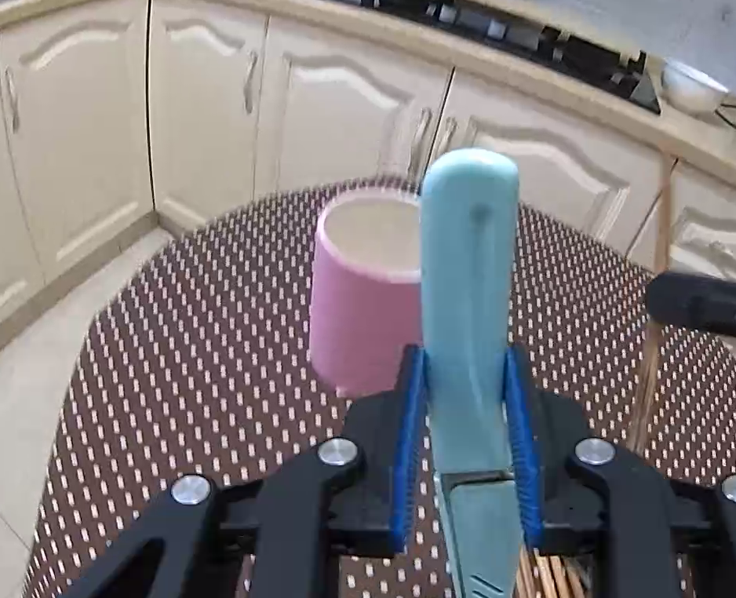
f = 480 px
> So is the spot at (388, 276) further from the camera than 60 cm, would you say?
no
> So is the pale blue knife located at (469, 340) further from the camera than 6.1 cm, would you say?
yes
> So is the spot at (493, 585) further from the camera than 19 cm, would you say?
no
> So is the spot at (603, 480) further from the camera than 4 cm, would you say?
yes
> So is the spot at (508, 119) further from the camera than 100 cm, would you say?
no
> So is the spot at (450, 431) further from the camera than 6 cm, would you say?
yes
